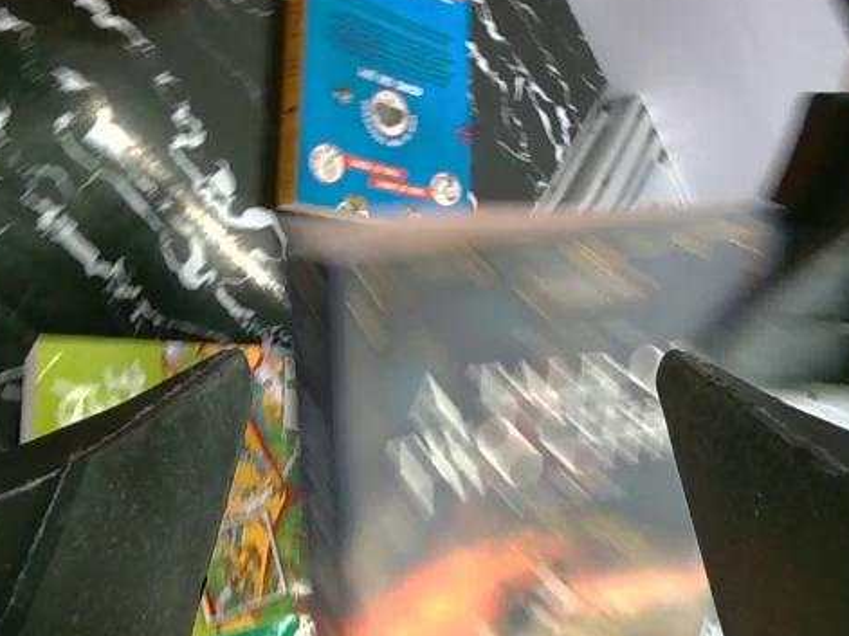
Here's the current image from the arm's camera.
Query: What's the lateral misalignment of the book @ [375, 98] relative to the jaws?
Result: left by 0.06 meters
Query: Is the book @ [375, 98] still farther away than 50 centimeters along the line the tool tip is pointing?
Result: no
